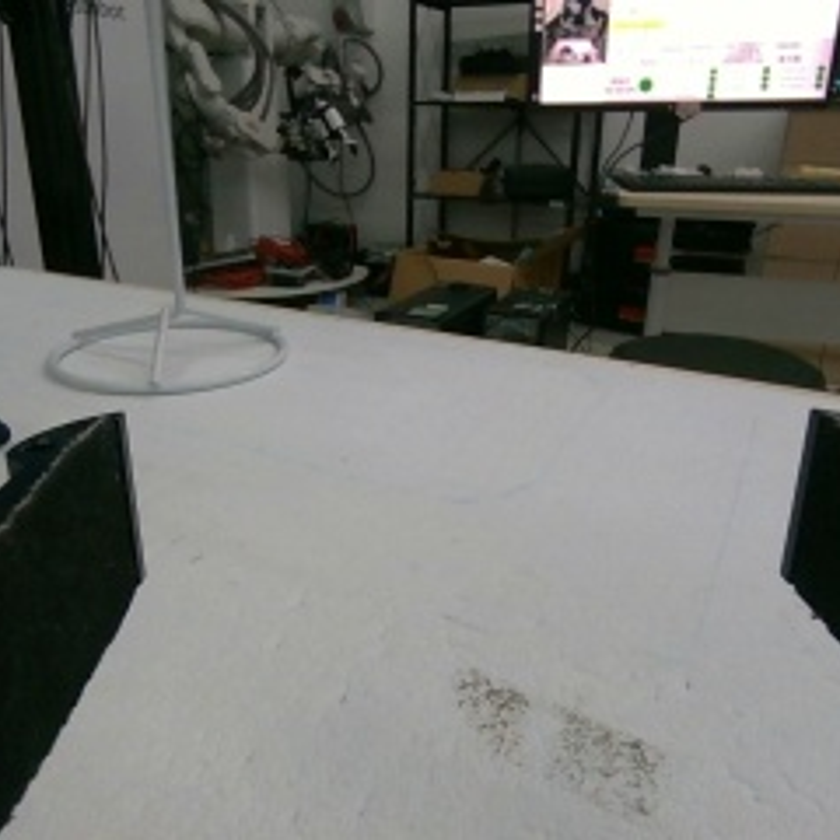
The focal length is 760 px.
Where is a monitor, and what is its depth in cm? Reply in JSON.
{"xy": [631, 54], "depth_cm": 159.4}
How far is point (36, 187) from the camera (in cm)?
137.7
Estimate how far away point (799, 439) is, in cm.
34.3
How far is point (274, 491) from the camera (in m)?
0.29
